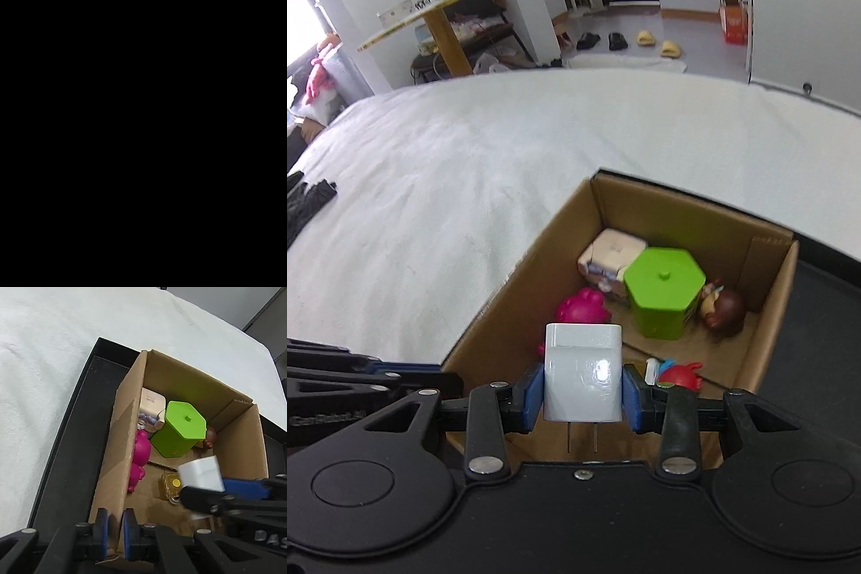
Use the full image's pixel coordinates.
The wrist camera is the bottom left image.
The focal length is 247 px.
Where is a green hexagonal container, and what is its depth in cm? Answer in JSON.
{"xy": [181, 430], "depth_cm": 24.3}
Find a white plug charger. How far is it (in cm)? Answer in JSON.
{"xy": [201, 472], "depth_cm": 17.3}
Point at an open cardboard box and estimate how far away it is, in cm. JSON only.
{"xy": [240, 440], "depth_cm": 26.0}
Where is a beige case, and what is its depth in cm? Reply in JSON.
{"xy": [151, 399], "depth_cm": 25.4}
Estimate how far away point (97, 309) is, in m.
0.375
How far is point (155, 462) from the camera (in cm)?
27.0
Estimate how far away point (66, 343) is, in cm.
31.7
